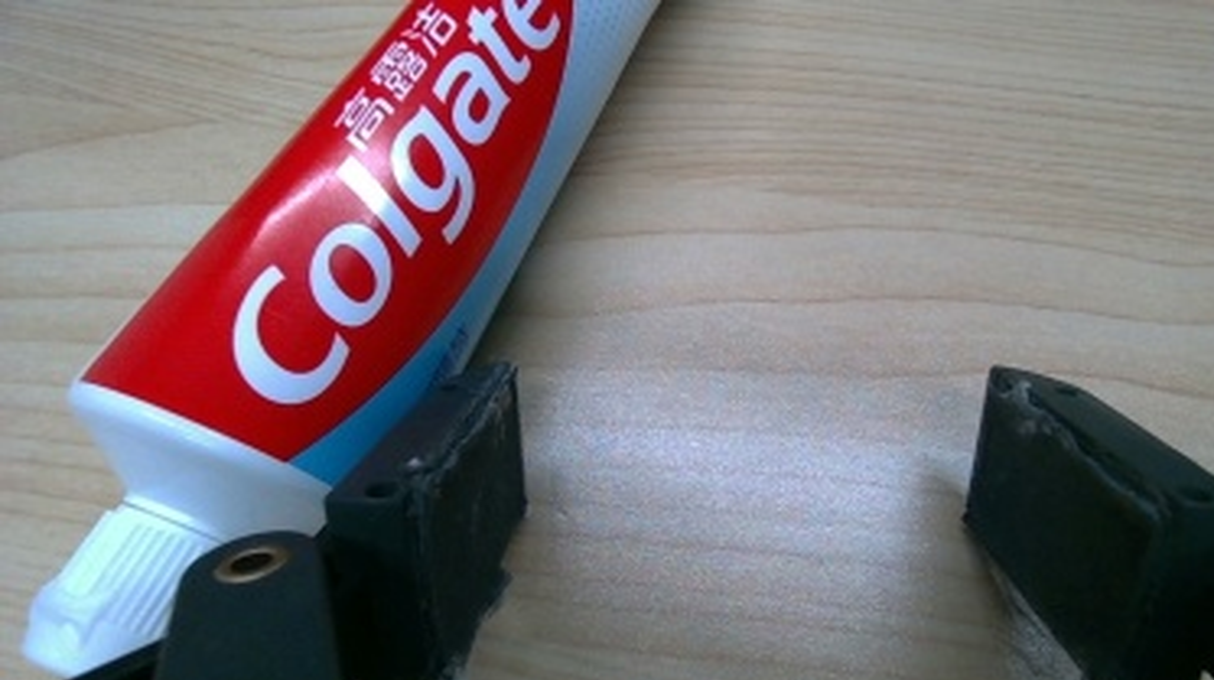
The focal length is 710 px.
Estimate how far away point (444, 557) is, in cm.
6.7
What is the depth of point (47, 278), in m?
0.127
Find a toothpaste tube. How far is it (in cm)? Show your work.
Location: (323, 307)
Edge pixels: (221, 222), (418, 396)
Span in pixels = √((418 - 221)² + (396 - 222)²) = 263 px
Real span ≈ 3.1 cm
Distance = focal length × real span / span in pixels = 710 × 3.1 / 263 = 8.4 cm
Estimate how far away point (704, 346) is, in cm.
12.1
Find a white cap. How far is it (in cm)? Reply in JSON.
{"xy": [102, 606], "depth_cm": 7.3}
